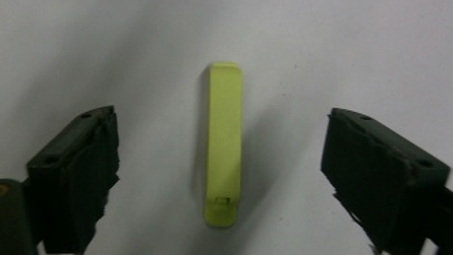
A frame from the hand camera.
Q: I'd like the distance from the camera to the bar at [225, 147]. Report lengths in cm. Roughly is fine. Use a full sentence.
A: The estimated depth of the bar at [225, 147] from the camera is 12 centimeters.
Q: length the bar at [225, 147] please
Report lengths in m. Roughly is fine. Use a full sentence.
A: End to end, the bar at [225, 147] spans about 0.07 meters.
